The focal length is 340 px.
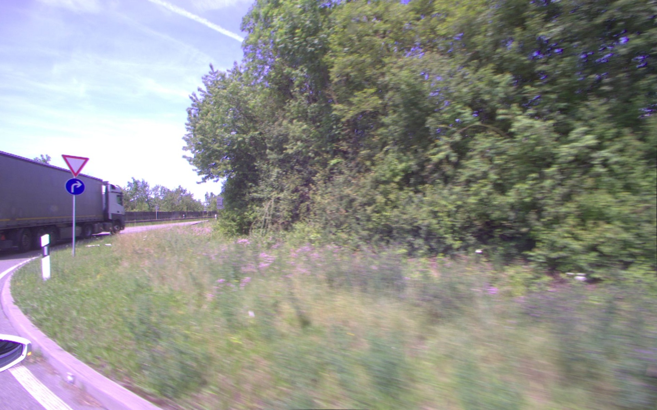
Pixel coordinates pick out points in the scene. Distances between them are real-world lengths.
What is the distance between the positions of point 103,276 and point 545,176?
968 centimetres

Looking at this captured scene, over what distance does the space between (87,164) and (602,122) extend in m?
15.3

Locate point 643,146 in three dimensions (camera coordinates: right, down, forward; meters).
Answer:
(5.69, -1.12, 6.08)

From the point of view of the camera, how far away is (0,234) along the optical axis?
512 inches

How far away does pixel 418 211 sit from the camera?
9513 millimetres

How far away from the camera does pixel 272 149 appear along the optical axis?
19.3 meters

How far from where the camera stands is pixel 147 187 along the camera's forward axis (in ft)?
224

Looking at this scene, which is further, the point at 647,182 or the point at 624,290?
the point at 647,182

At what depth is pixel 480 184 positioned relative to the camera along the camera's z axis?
8406 mm

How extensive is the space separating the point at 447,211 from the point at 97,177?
24356 mm

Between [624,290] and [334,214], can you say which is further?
[334,214]

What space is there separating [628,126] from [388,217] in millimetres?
5518

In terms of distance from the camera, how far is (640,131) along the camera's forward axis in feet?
21.2

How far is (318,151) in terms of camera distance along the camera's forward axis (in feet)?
43.3

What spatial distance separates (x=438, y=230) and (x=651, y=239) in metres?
3.97

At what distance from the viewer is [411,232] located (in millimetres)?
9516

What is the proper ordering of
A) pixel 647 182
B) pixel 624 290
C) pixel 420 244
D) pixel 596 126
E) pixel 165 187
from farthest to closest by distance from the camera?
pixel 165 187 > pixel 420 244 > pixel 596 126 > pixel 647 182 > pixel 624 290

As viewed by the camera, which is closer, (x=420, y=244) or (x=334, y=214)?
(x=420, y=244)

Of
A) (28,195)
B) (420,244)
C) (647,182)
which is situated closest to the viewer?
(647,182)

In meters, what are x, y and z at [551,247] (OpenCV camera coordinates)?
(4.47, 0.70, 6.75)

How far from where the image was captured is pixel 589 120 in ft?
22.0

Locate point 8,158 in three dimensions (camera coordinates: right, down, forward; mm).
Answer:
(-12590, -2009, 13200)

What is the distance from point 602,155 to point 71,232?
2366 centimetres
